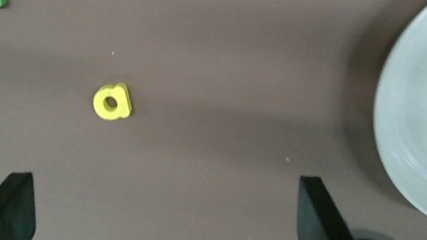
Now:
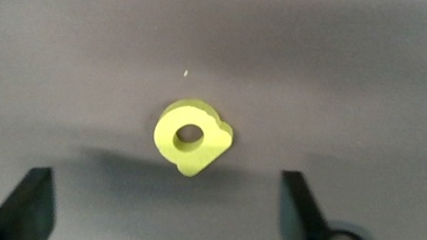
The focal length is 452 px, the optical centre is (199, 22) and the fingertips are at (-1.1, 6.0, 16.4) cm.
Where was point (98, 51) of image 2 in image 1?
[68, 40]
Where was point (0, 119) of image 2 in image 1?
[14, 75]
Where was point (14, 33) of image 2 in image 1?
[24, 29]
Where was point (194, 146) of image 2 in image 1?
[112, 109]
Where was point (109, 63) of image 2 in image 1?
[73, 47]
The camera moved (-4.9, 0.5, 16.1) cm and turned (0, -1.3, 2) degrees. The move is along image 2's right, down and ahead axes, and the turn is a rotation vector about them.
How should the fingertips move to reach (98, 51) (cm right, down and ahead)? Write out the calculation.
In image 1: (68, 40)
Lens distortion: small
Corrected for the turn = (68, 40) rotated by (0, 1.3, -2) degrees = (80, 44)
Parallax in x = 80 − 98 = -18 px
Pixels from centre = 80 − 199 = -119 px
Depth = (focal length × move right − pixels from centre × move ahead) ÷ parallax = (452 × (-4.9) − (-119) × 16.1) ÷ (-18) = (-2214.8 − (-1915.9)) ÷ (-18) = -298.9 ÷ (-18) = 16.6 cm
Right of the camera = (x − centre x) × depth ÷ focal length = (98 − 199) × 16.6 ÷ 452 = -3.7 cm
Down from the camera = (y − centre y) × depth ÷ focal length = (51 − 22) × 16.6 ÷ 452 = 1.1 cm
Offset = (right, down, depth) − fingertips = (-3.7, 1.1, 16.6) − (-1.1, 6.0, 16.4) = (-2.6, -4.9, 0.2) cm
Between the fingers? no
